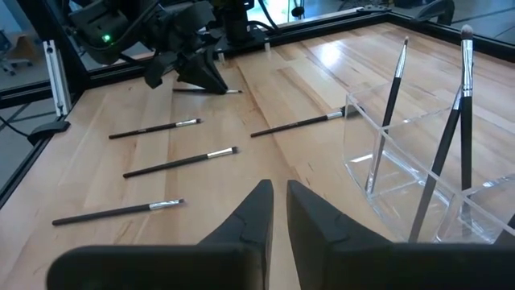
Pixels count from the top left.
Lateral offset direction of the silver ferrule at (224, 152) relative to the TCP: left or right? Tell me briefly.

left

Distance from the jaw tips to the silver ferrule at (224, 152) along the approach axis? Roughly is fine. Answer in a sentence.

I'd say 0.20 m.

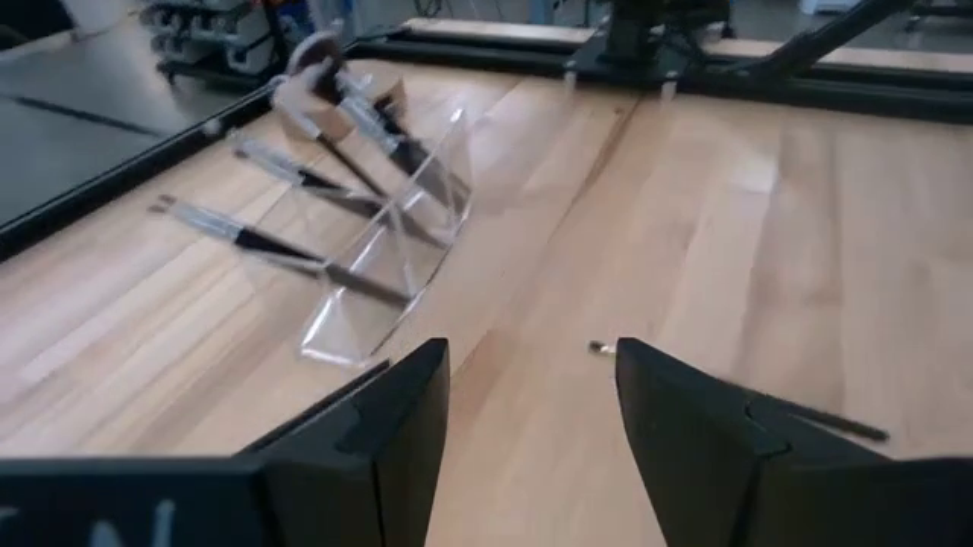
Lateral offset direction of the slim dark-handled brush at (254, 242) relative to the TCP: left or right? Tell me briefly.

left

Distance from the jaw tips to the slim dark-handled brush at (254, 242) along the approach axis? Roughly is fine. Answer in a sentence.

I'd say 0.14 m.

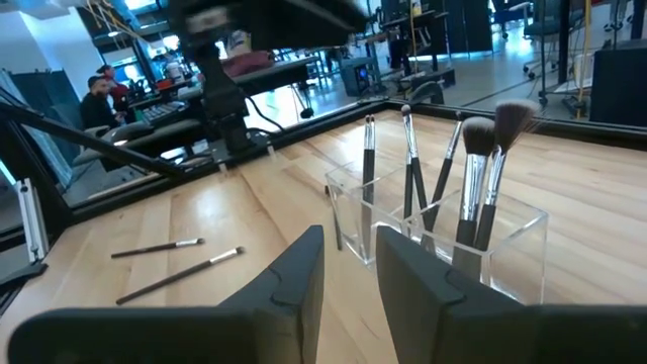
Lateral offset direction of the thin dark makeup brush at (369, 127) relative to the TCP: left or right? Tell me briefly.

right

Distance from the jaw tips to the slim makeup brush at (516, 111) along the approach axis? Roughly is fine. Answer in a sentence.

I'd say 0.11 m.

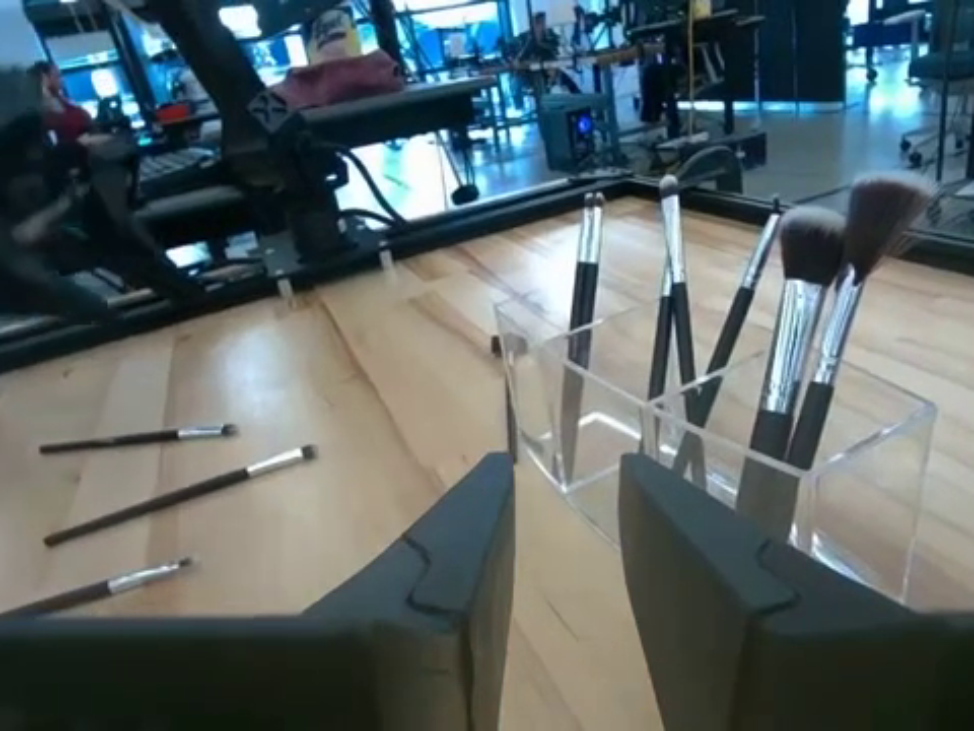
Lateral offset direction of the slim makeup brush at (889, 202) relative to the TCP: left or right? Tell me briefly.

right

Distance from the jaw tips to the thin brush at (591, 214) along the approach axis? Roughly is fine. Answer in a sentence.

I'd say 0.24 m.

